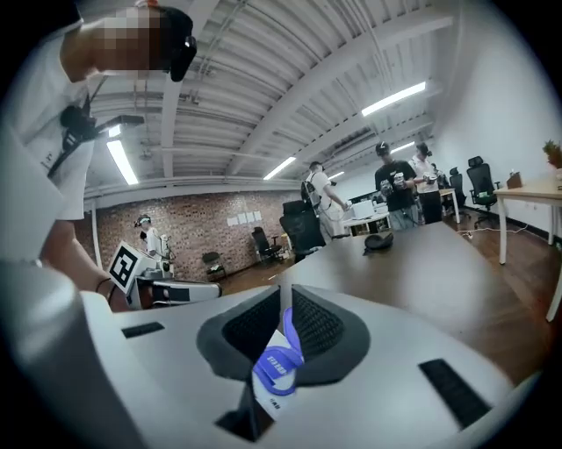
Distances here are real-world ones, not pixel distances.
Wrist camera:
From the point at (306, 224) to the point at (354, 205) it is 3.0 feet.
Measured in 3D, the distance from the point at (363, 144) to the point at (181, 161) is 15.5 feet.
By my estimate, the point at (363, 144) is 10.1 feet from the camera.
